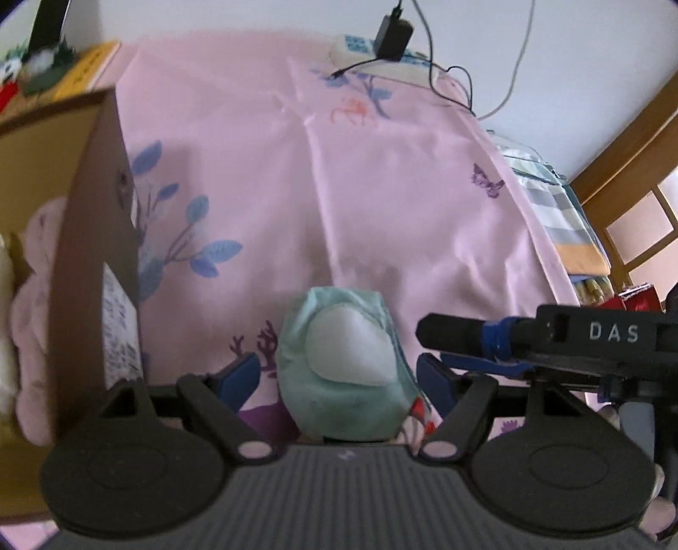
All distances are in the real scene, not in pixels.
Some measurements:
est. distance pixel (558, 274) to pixel (346, 196)	26.3 centimetres
depth reading for pixel (90, 207)	10.1 centimetres
pixel (229, 184) range from camera	23.7 centimetres
distance to pixel (346, 196) minus distance to pixel (415, 427)	13.0 centimetres
distance camera to pixel (448, 429)	6.7 centimetres
